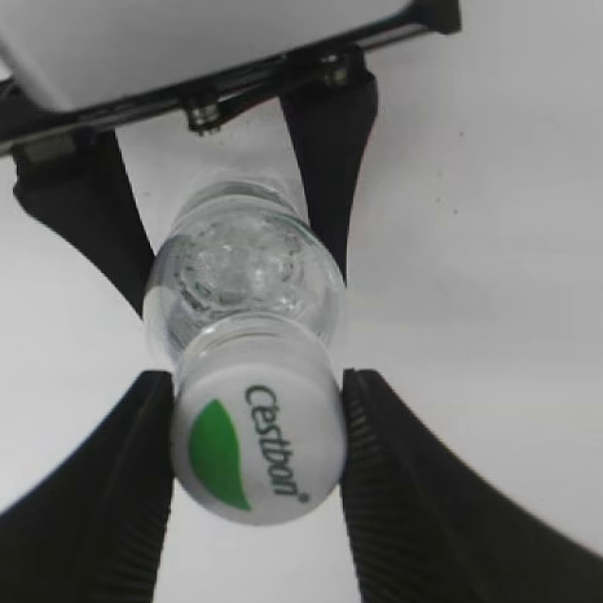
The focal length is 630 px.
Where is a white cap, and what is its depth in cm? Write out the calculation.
Position in the image: (258, 427)
Endpoints: (258, 334), (258, 524)
Span in the image = 524 - 334 = 190 px
Actual span ≈ 3.2 cm
Depth = focal length × actual span / span in the image = 630 × 3.2 / 190 = 10.6 cm
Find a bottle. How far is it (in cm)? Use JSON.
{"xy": [243, 300], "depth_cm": 15.5}
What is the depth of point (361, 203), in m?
0.274
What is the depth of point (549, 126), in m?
0.273
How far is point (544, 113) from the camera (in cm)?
27.1
